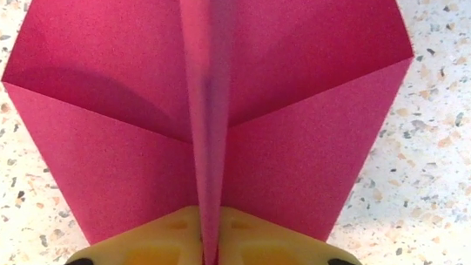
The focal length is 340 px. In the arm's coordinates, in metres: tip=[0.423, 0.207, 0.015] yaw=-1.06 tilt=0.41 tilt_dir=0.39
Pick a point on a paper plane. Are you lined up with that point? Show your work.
Paper plane: at (116, 50)
Spot straight below the gripper: (208, 217)
Gap right in the picture ≈ -0.023 m
Gap up in the picture ≈ 0.047 m
Picture right, in the arm's axes = (cos(yaw), sin(yaw)) = (cos(-1.06), sin(-1.06)) = (0.489, -0.872)
Picture up, in the arm's axes = (-sin(yaw), cos(yaw)) = (0.872, 0.489)
Move = gap right · picture right + gap up · picture up = -0.023 · (0.489, -0.872) + 0.047 · (0.872, 0.489) = (0.030, 0.043) m
Target = tip + move = (0.423, 0.207) + (0.030, 0.043) = (0.453, 0.250) m
Distance to move = √(0.030² + 0.043²) = 0.052 m
Lined up (within 0.02 m)? 0.052 ≥ 0.02, so no
